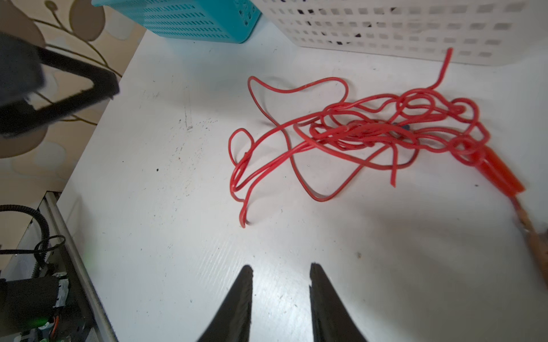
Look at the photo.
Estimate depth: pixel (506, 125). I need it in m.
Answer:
0.128 m
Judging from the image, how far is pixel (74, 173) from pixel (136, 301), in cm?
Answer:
38.1 cm
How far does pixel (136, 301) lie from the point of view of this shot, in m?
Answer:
0.239 m
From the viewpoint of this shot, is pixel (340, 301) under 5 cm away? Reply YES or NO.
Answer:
NO
